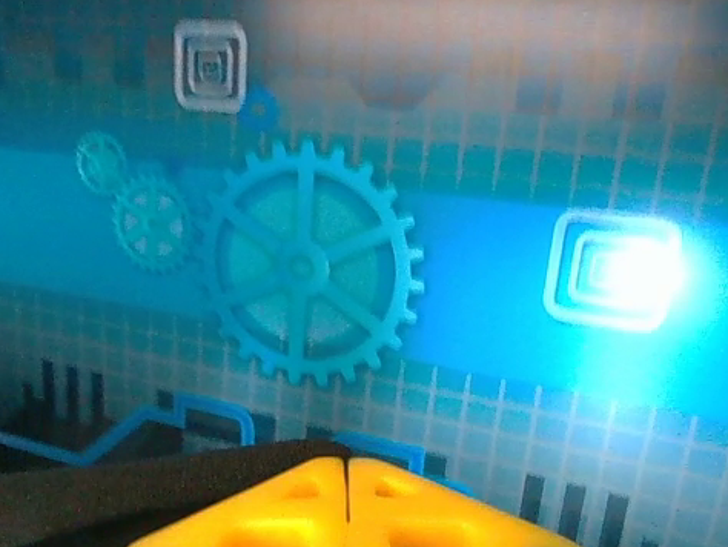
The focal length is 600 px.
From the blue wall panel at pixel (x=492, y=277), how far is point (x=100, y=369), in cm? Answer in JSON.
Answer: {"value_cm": 54}
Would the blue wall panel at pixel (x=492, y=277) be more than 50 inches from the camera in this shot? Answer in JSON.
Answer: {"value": false}
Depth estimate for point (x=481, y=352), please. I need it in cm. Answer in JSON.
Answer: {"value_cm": 66}
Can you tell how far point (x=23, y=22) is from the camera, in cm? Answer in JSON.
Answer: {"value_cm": 73}
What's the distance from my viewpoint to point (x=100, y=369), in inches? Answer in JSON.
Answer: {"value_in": 32}
